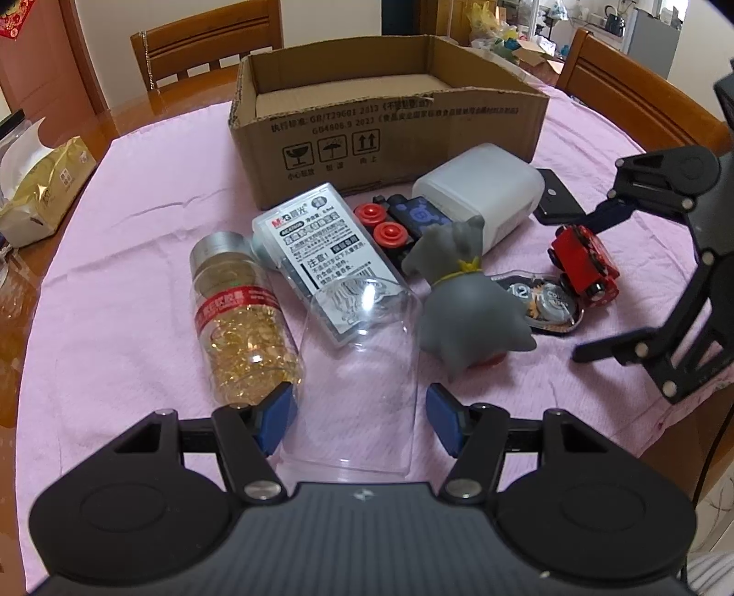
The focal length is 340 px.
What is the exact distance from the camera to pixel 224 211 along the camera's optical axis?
0.25 metres

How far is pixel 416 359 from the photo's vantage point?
0.584ft

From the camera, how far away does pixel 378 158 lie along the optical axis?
233 mm

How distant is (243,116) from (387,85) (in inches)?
9.04

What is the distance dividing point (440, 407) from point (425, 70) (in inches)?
18.17

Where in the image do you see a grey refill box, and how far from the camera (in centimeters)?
(325,261), 18.4 centimeters

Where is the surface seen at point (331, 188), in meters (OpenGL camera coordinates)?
(-0.019, 0.073, -0.197)

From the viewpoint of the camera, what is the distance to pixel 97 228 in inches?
9.78

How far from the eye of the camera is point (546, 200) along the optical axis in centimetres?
24.3

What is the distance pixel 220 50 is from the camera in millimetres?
614

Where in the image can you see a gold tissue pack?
(46, 188)

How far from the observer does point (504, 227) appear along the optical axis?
0.664 feet

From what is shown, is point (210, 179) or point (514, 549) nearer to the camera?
point (514, 549)

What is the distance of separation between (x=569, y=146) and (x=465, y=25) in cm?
375.5

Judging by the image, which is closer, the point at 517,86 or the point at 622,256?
the point at 622,256

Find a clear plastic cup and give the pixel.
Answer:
(362, 380)

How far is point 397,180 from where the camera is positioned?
25.5cm

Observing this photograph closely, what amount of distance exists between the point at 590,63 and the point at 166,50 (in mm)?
947

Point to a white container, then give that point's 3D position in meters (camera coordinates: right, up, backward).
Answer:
(482, 193), at (0.074, 0.072, -0.195)

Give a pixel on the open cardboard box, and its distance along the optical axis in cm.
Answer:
(390, 133), 21.7 cm

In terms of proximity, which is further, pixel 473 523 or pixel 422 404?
pixel 422 404

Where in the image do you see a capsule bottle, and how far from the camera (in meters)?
(242, 316), 0.155 meters

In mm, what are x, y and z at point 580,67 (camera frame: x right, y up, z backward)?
(429, 477, -441)
